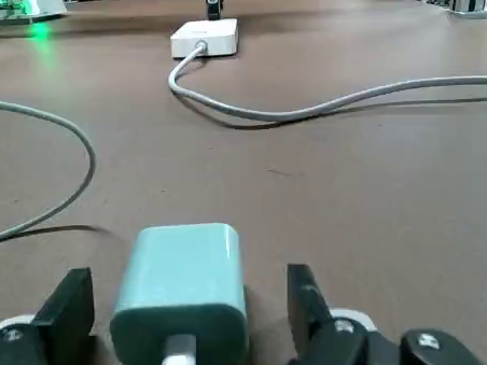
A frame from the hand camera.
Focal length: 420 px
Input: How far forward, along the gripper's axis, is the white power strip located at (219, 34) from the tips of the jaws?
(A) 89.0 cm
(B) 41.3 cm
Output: B
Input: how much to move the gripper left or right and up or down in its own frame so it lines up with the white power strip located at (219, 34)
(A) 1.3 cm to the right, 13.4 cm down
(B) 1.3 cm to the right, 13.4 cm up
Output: B
